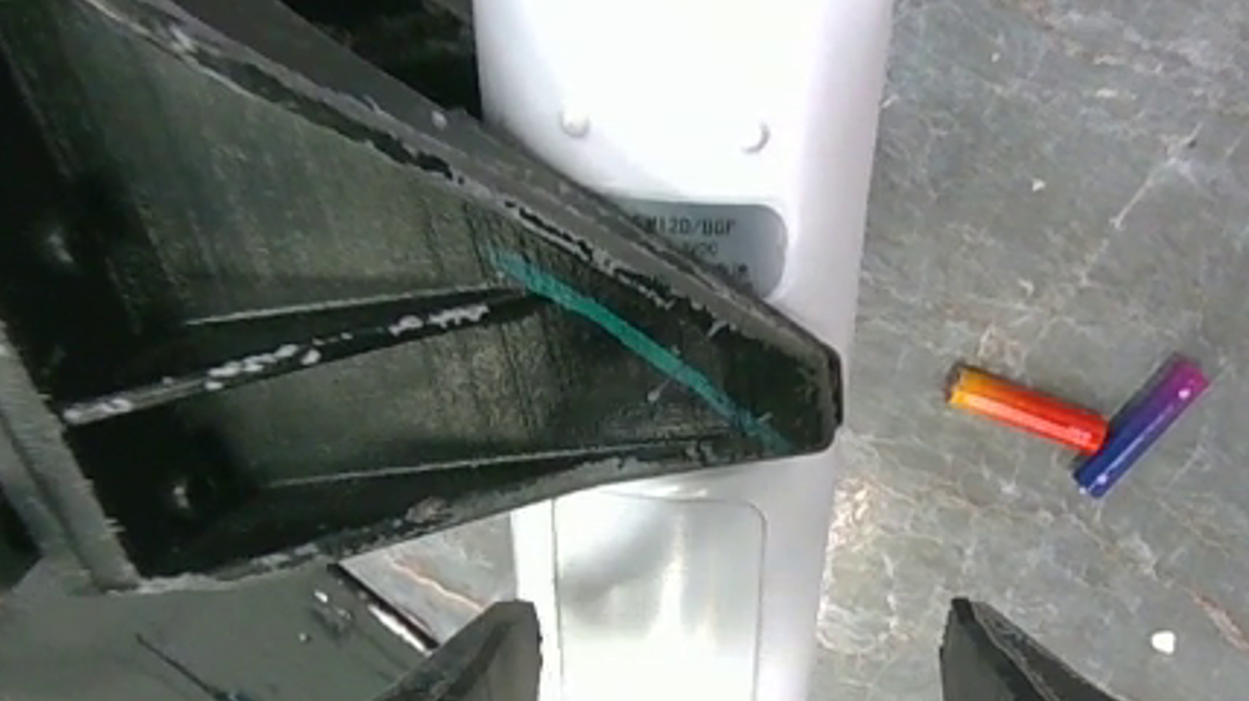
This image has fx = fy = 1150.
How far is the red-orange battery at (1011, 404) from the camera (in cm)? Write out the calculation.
Actual size ≈ 4.5 cm
Edges: (948, 382), (1104, 438)
Size in the image = √((1104 - 948)² + (438 - 382)²) = 166 px
Distance from the camera = focal length · actual size / size in the image = 1150 · 4.5 / 166 = 31.2 cm
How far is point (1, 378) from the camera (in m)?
0.11
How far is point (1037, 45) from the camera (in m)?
0.29
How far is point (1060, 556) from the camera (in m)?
0.33
